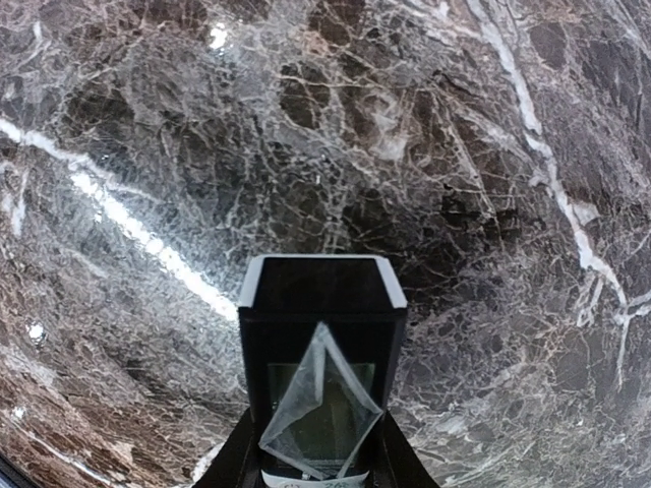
1. Which of the two, the point at (301,248) or the point at (297,303), is further from the camera?
the point at (301,248)
2. distance from camera to the point at (216,78), in centimetres? Say it as you would aloud.
nine centimetres
3. Using depth, how far is the point at (479,366) from the point at (254,142), in centimetres? Say it as you would aloud.
eleven centimetres
4. dist the point at (49,390) to the point at (216,78), in centimetres? Say it as you would aloud.
sixteen centimetres
5. Estimate depth: the point at (254,142). Give it in centimetres. Say it as you would aloud.
ten centimetres
